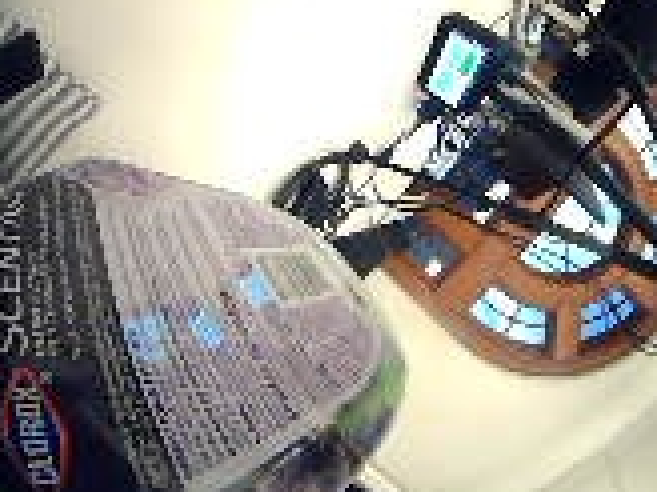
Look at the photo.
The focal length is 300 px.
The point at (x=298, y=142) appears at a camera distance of 13 inches.
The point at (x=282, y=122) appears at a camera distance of 11 inches.
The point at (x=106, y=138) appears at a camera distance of 6 inches.
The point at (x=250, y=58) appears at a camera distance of 8 inches.
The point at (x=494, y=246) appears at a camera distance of 115 inches.
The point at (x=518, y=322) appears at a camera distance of 112 inches.
